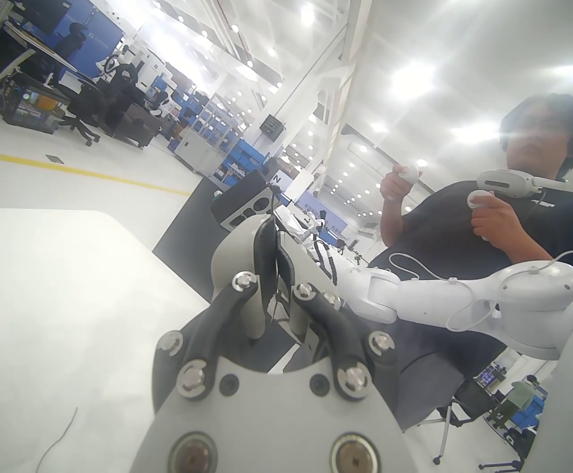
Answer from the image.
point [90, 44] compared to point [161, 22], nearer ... Point [90, 44].
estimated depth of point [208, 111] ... 5.13 m.
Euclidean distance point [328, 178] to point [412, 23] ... 4.24 m.
